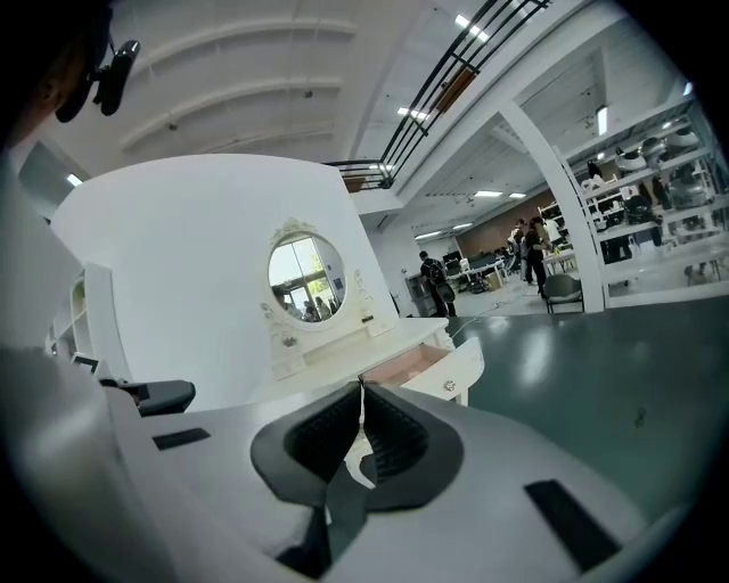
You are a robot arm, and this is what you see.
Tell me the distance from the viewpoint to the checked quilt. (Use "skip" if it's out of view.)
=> skip
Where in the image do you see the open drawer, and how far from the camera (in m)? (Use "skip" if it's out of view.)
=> (439, 370), 0.45 m
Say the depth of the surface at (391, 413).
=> 0.08 m
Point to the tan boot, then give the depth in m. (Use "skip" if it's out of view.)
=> skip
